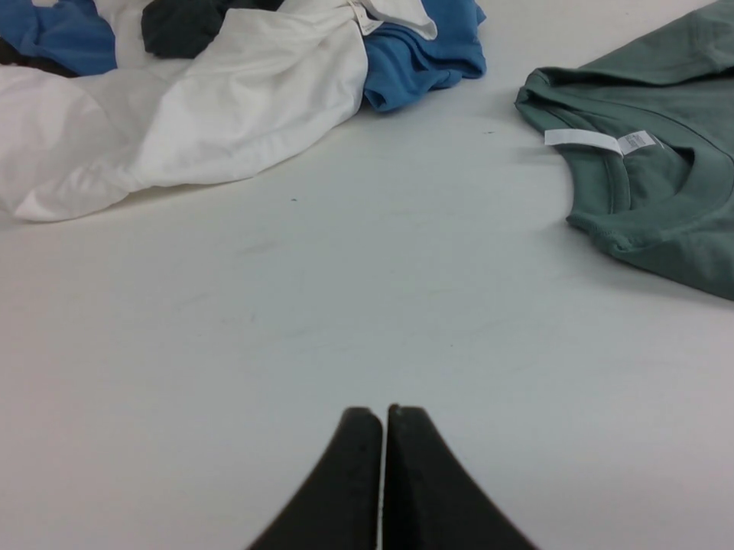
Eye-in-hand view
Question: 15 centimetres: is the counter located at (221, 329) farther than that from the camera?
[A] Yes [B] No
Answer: [A] Yes

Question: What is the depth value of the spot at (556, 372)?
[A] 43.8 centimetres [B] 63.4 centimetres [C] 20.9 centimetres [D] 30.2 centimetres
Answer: [D] 30.2 centimetres

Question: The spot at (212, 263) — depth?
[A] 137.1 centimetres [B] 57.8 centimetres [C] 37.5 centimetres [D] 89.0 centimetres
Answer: [C] 37.5 centimetres

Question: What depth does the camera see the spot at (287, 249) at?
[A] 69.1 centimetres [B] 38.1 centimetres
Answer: [B] 38.1 centimetres

